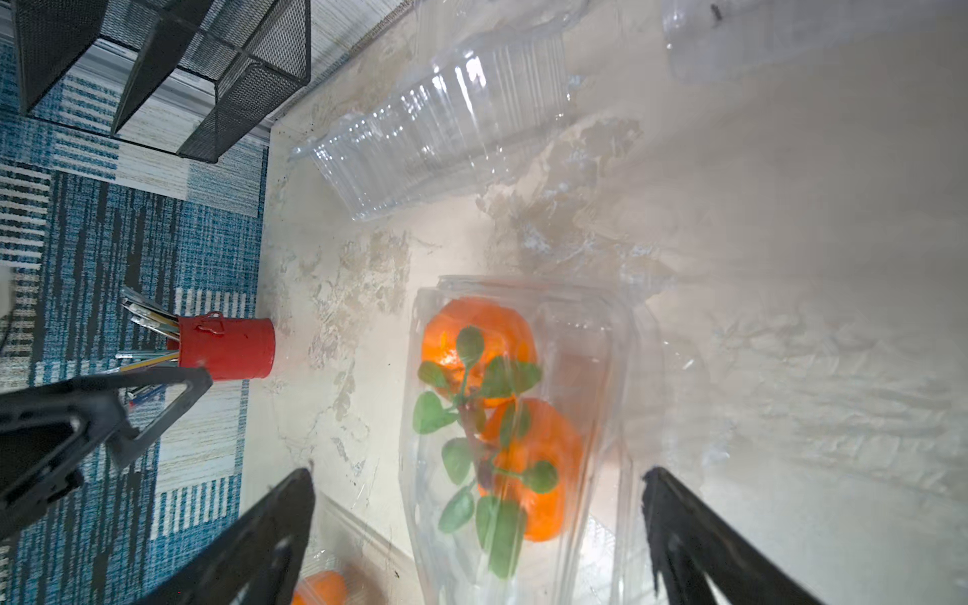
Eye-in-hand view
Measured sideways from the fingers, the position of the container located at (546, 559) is 43 mm to the right.
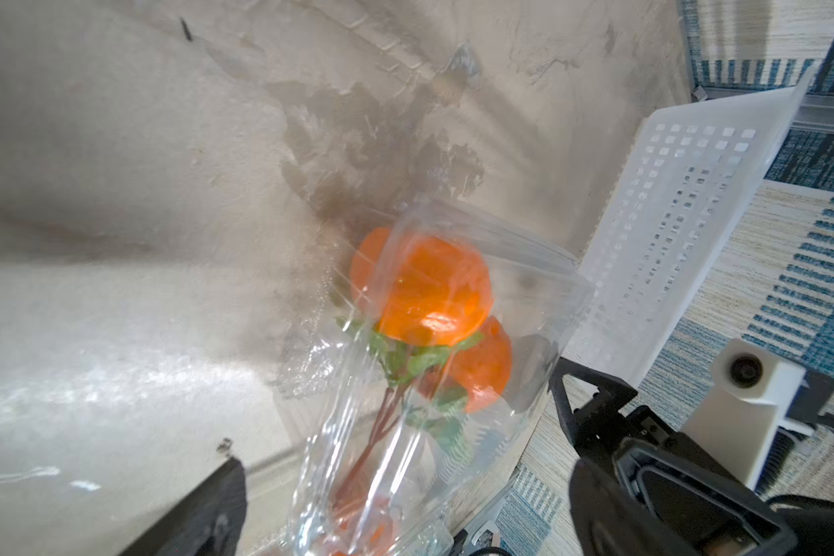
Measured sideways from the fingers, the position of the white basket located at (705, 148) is 272 mm to the right.
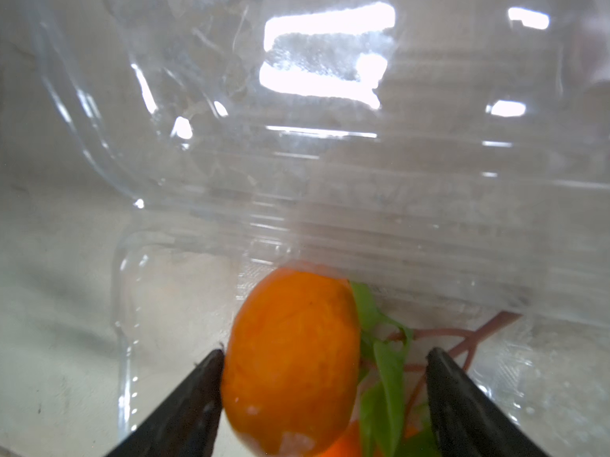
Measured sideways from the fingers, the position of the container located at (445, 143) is 51 mm to the right.
